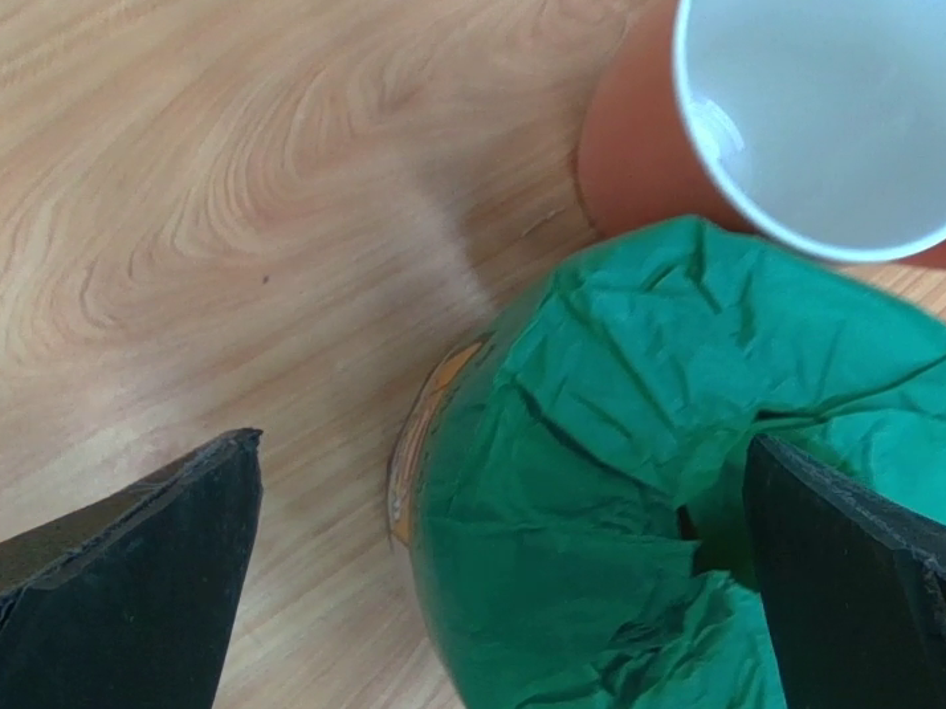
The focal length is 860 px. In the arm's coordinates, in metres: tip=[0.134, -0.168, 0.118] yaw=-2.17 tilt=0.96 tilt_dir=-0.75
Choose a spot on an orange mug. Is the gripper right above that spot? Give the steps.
Orange mug: pixel (808, 104)
Spot straight below the gripper: (501, 455)
Error right in the picture: about 0.104 m
Error up in the picture: about 0.095 m
Picture right, in the arm's axes = (cos(yaw), sin(yaw)) = (cos(-2.17), sin(-2.17)) = (-0.564, -0.826)
Picture up, in the arm's axes = (-sin(yaw), cos(yaw)) = (0.826, -0.564)
Move = error right * picture right + error up * picture up = 0.104 * (-0.564, -0.826) + 0.095 * (0.826, -0.564) = (0.020, -0.139) m
Goal = tip + move = (0.134, -0.168) + (0.020, -0.139) = (0.154, -0.307) m
Length of the move = sqrt(0.020^2 + (-0.139)^2) = 0.140 m
Lined up (within 0.02 m)? 0.140 >= 0.02, so no
